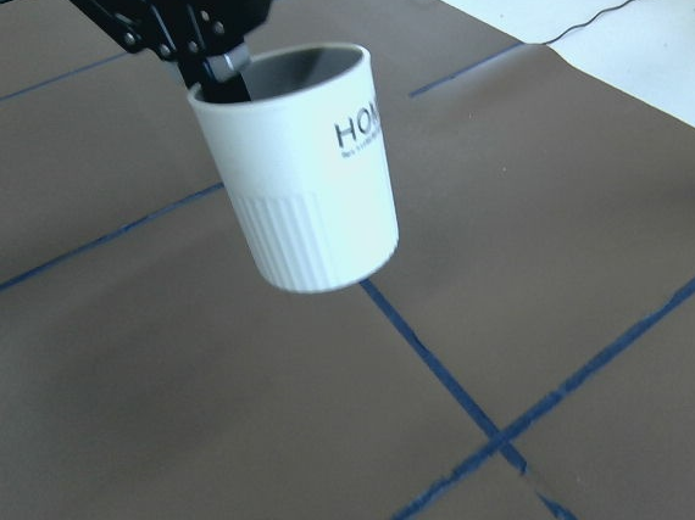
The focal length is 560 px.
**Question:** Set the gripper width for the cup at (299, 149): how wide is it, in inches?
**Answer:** 3.1 in wide.

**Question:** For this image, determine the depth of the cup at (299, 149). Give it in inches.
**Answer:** I'd say 9.8 in.

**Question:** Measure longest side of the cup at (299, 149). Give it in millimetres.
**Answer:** Maybe 130 mm.

